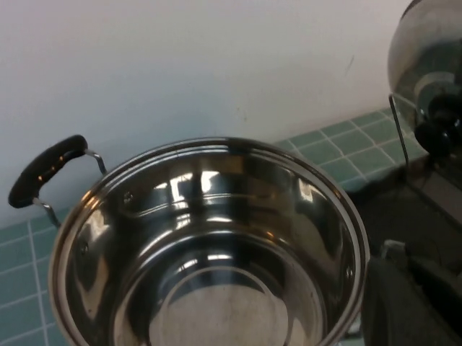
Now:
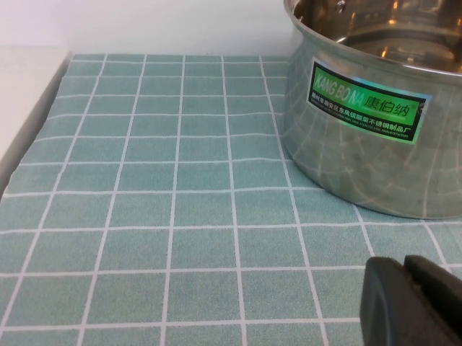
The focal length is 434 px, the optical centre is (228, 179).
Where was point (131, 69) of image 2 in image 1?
out of view
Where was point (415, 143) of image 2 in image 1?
out of view
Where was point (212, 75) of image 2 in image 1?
[22, 256]
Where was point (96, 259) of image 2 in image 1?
out of view
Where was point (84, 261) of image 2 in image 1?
out of view
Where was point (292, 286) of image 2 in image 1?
out of view
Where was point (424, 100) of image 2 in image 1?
out of view
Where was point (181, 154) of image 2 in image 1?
out of view
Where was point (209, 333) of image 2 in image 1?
out of view
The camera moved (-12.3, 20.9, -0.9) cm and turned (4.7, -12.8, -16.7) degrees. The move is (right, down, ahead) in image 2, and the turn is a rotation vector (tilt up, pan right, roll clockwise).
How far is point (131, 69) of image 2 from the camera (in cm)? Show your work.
Same point in image 1: out of view, so can't triangulate
Depth by eye ≈ 55.7 cm
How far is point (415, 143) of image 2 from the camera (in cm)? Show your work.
Same point in image 1: out of view, so can't triangulate
Depth by eye ≈ 30.3 cm
